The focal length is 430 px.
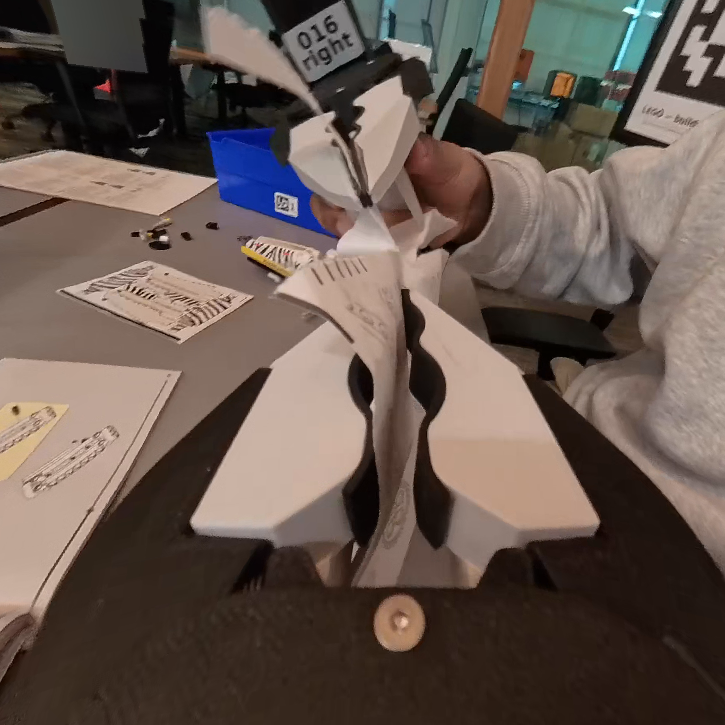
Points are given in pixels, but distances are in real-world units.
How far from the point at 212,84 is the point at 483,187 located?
5077 millimetres

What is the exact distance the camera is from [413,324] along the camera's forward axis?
0.388 ft

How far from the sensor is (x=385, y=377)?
0.104 meters

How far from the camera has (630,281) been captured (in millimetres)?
428

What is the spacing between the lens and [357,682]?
0.159 feet

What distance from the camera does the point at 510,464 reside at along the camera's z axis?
0.073 metres

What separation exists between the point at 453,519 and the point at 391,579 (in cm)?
19.3

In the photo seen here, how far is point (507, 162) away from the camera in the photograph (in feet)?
1.098

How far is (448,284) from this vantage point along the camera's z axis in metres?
0.579

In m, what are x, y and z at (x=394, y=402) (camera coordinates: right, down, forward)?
(0.010, 0.010, 0.115)

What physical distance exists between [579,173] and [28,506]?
0.508 m

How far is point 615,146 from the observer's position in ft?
10.667

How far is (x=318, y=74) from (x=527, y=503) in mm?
276

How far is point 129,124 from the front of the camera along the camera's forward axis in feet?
6.966

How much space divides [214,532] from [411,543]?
22.4 centimetres

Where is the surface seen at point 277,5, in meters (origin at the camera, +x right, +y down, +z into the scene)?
(-0.042, -0.189, 0.219)

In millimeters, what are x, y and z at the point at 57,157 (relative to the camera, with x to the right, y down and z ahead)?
(-512, -355, 773)
